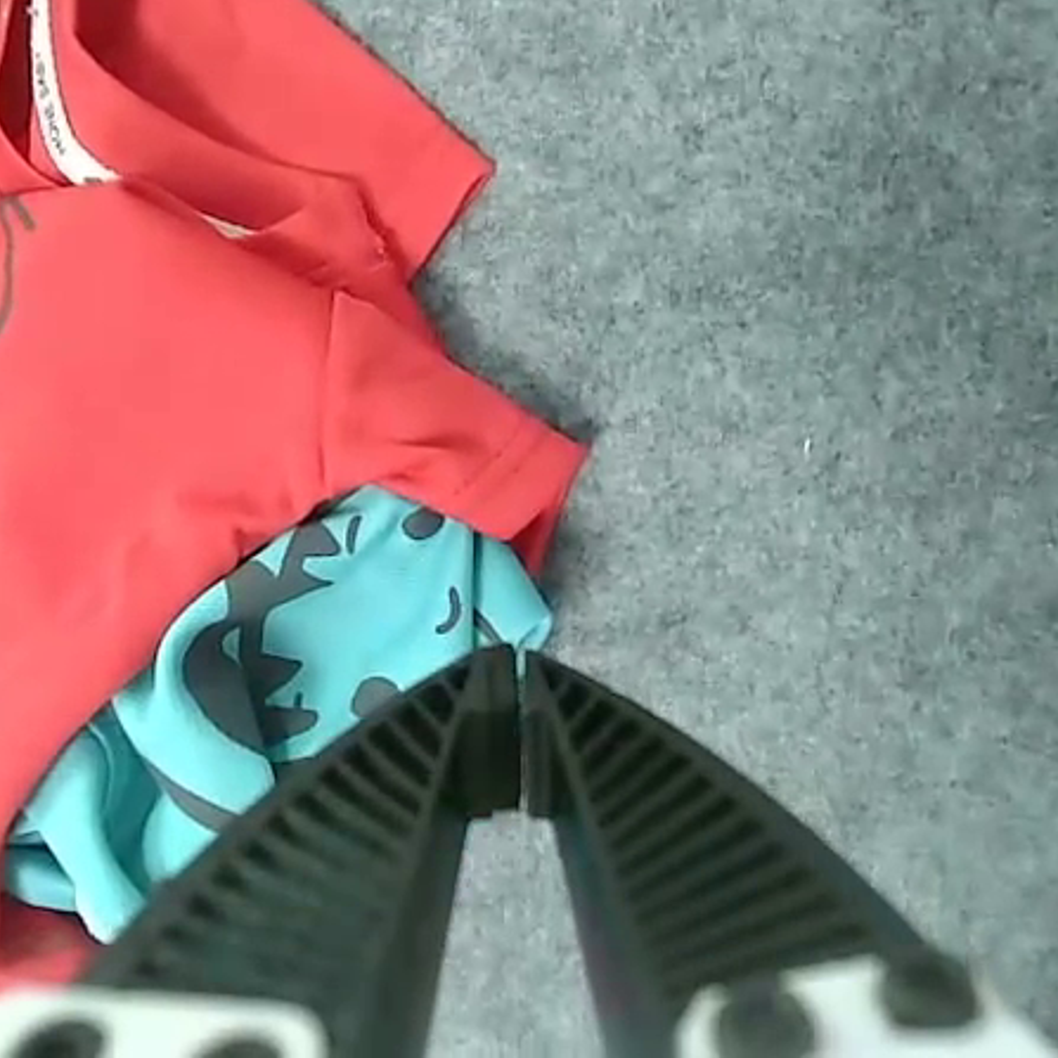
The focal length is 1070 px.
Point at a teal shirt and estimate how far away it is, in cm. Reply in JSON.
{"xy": [325, 635], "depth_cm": 23.5}
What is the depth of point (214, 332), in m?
0.228
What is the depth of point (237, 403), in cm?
22.8
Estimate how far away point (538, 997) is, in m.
0.276
